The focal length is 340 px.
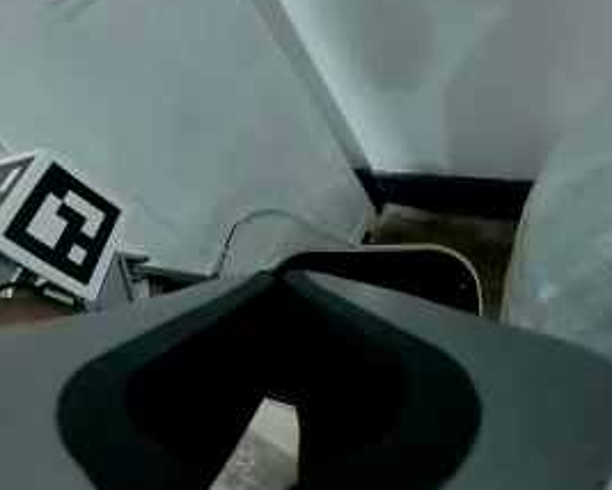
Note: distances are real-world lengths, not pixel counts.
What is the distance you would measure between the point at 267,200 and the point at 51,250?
0.276 metres

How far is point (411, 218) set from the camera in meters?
0.566

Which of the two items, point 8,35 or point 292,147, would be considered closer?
point 8,35

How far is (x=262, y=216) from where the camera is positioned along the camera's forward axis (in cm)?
41.2

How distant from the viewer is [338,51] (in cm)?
34.7

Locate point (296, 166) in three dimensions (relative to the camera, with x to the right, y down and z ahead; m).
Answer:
(-0.011, -0.095, 0.421)

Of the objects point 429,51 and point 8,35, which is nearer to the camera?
point 8,35

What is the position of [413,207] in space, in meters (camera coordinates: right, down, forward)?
(0.177, -0.056, 0.566)

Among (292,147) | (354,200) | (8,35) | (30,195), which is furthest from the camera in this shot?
(354,200)

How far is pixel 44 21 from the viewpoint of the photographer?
176 millimetres

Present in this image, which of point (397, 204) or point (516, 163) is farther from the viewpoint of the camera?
point (397, 204)

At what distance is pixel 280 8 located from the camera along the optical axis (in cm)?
31.4

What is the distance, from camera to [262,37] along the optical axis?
0.313 meters

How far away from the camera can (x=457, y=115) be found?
361 millimetres

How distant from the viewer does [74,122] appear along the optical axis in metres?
0.228

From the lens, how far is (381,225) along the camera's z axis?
22.97 inches

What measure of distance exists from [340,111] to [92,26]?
0.326m

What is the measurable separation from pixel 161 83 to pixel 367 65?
0.227 m

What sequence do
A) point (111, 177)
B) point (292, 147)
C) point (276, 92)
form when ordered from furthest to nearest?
point (292, 147)
point (276, 92)
point (111, 177)

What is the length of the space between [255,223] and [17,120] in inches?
10.52

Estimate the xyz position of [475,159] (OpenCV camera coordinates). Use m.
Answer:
(0.219, -0.098, 0.415)

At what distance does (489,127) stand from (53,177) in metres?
0.407

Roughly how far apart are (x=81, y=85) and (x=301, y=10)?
240mm
